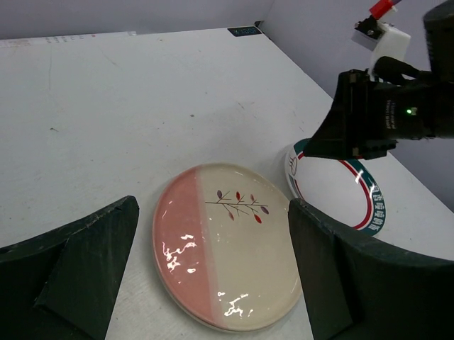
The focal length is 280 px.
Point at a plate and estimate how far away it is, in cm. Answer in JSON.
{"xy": [341, 188], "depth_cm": 50.5}
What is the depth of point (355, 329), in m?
0.08
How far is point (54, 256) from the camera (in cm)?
7.8
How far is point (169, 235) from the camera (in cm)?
31.7
